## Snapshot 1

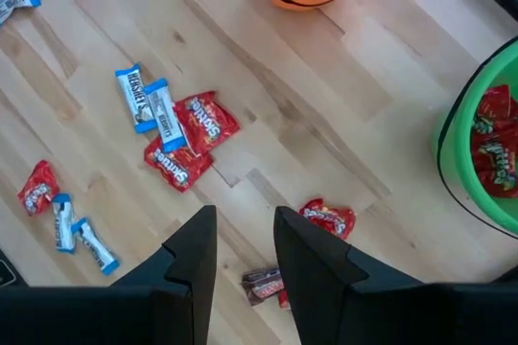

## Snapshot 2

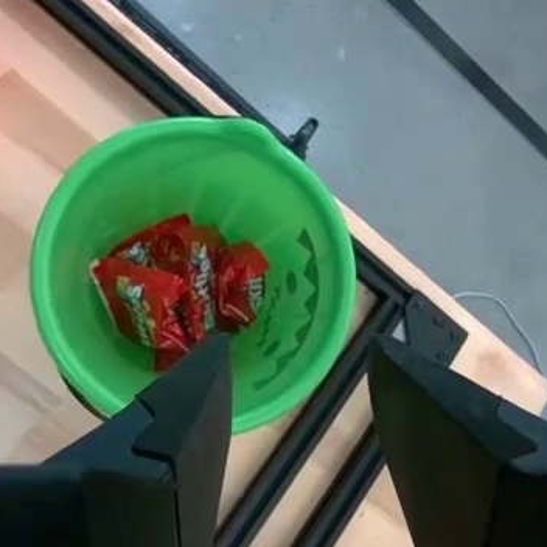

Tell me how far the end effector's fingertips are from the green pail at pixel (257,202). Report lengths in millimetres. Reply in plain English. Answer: The distance from the fingertips to the green pail at pixel (257,202) is 226 mm.
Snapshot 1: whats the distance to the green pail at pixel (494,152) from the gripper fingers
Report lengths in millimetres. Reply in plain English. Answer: The green pail at pixel (494,152) is located 340 mm from the end effector's fingertips.
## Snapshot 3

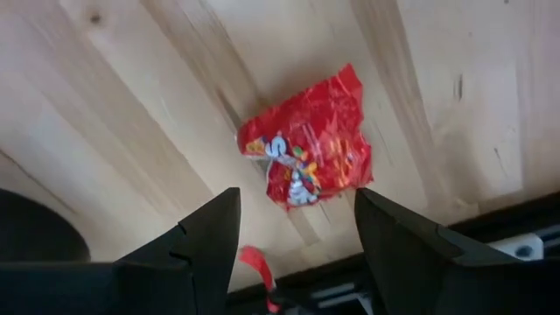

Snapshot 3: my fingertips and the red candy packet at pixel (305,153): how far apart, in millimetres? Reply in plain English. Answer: From the end effector fingertips to the red candy packet at pixel (305,153) it is 34 mm.
